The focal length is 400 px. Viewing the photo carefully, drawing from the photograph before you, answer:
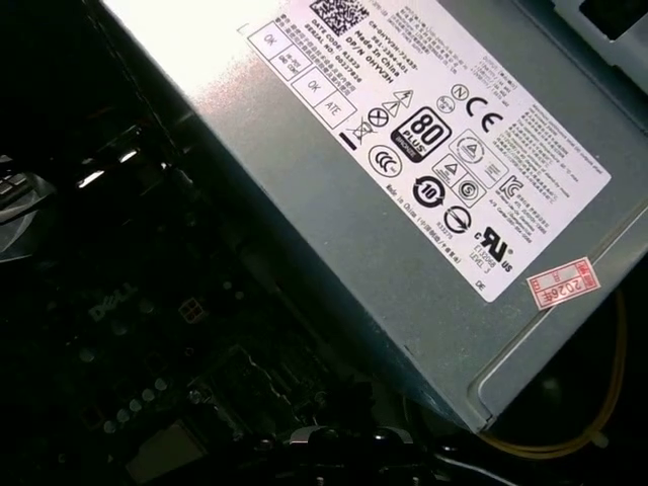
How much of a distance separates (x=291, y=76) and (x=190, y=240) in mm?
152

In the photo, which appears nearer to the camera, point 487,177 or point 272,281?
point 487,177

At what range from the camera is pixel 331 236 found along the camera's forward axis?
0.266 feet

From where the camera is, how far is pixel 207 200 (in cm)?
23.4

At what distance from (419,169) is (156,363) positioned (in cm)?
17.1

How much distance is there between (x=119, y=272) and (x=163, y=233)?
0.100ft

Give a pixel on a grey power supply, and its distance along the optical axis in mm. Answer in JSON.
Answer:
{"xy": [405, 152], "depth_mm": 86}

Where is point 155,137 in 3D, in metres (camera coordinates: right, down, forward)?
(-0.081, -0.054, 0.194)

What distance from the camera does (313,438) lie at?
0.354 ft

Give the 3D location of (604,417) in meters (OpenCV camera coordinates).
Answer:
(0.109, 0.065, 0.153)

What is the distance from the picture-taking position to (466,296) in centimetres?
8.1

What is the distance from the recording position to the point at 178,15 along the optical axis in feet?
0.286

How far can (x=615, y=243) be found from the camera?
0.282ft

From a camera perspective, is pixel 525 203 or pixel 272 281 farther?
pixel 272 281

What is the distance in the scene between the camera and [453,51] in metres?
0.092

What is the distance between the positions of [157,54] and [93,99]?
0.072 m

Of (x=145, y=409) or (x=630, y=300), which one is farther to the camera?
(x=145, y=409)

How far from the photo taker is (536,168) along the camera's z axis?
88 millimetres
